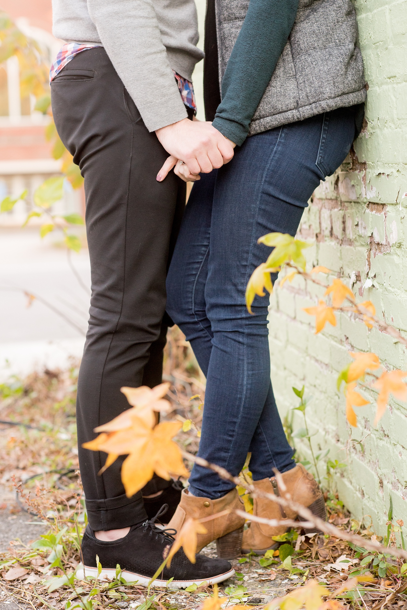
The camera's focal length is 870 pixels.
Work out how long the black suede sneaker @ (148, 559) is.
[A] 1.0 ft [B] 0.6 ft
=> A
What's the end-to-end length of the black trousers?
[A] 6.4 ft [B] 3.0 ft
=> B
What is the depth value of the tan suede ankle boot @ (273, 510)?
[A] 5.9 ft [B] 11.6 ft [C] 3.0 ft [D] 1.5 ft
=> A
